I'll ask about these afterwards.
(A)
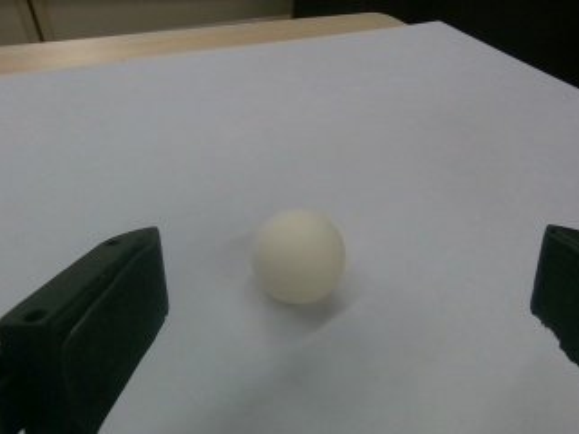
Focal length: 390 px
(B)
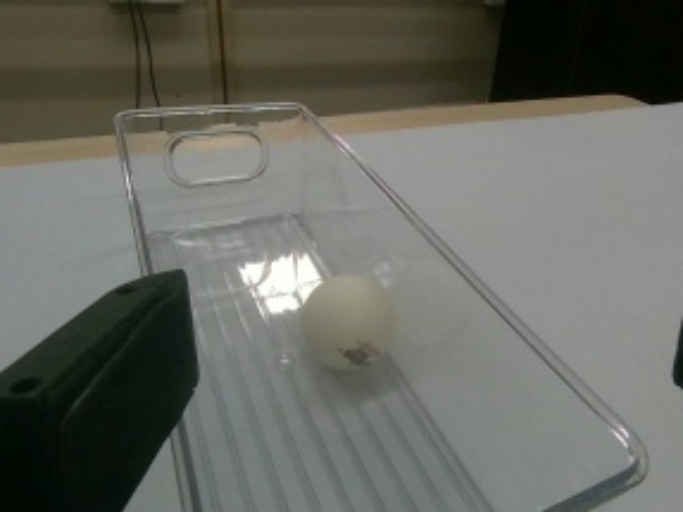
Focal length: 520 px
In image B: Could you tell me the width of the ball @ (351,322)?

39 mm wide.

